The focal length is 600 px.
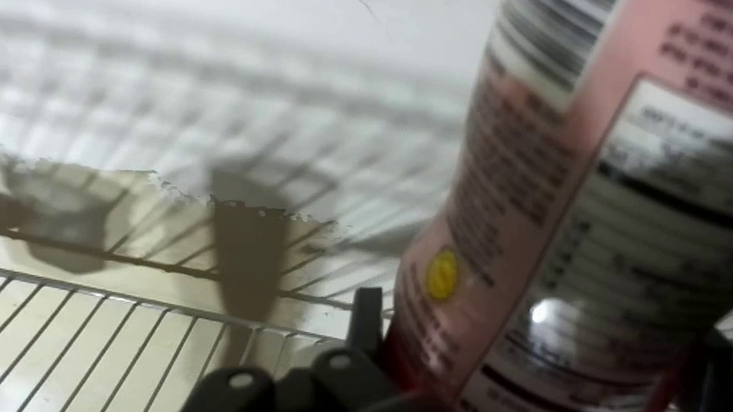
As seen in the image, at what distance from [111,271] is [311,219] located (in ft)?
0.600

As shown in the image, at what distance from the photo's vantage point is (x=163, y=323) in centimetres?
50.3

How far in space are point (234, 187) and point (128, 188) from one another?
8.4 centimetres

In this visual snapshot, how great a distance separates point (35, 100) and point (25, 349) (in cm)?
17.9

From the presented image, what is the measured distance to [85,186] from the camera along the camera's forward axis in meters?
0.474

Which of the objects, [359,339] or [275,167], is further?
[275,167]

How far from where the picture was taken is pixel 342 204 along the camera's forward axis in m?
0.449

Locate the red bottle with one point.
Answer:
[597,205]

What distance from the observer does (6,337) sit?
0.453m

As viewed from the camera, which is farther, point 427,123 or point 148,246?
point 148,246

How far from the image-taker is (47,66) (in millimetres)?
426

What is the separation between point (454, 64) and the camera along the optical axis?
38.1 cm

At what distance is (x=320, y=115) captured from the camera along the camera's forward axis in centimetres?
41.5

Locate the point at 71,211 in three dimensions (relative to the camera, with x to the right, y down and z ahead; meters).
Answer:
(-0.231, 0.005, 0.487)

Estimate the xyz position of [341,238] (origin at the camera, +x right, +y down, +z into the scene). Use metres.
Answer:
(-0.019, 0.026, 0.466)

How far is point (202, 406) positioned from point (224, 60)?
33.4cm

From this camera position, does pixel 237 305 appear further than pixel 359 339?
Yes

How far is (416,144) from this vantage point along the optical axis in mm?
415
